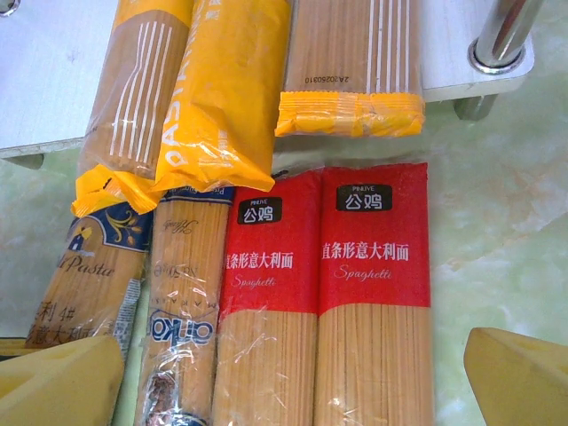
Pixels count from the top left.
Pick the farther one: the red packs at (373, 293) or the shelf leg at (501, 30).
The red packs
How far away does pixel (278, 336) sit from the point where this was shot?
233 millimeters
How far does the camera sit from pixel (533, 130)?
257 millimeters
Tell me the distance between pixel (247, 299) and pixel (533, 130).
248 millimeters
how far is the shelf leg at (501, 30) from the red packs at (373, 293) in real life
170 millimeters
